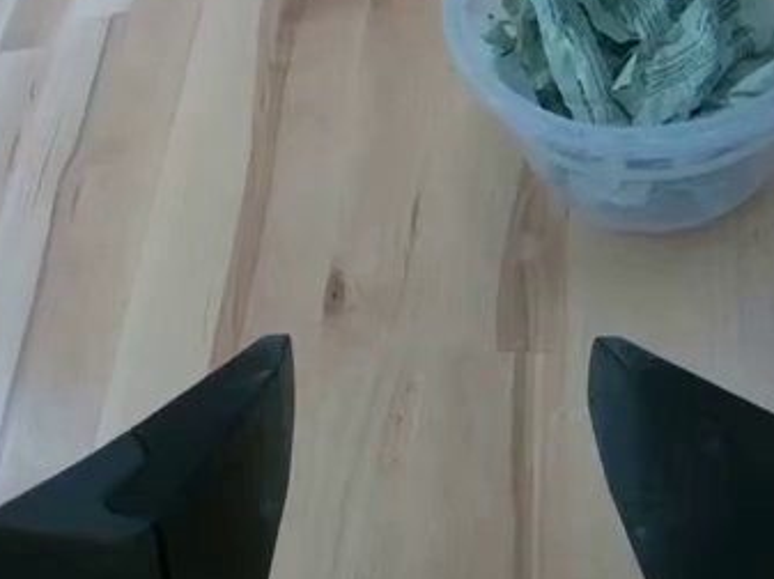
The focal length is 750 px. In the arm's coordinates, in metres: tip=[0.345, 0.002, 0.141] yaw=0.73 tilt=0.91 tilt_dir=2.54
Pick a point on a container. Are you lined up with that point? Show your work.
Container: at (653, 178)
Going straight down, the gripper lands at: (546, 520)
Error right in the picture ≈ 0.043 m
Error up in the picture ≈ 0.070 m
Picture right, in the arm's axes = (cos(yaw), sin(yaw)) = (cos(0.73), sin(0.73)) = (0.745, 0.667)
Picture up, in the arm's axes = (-sin(yaw), cos(yaw)) = (-0.667, 0.745)
Move = error right × picture right + error up × picture up = 0.043 × (0.745, 0.667) + 0.070 × (-0.667, 0.745) = (-0.015, 0.081) m
Goal = tip + move = (0.345, 0.002) + (-0.015, 0.081) = (0.330, 0.083) m
Distance to move = √((-0.015)² + 0.081²) = 0.082 m
Lined up (within 0.02 m)? 0.082 ≥ 0.02, so no
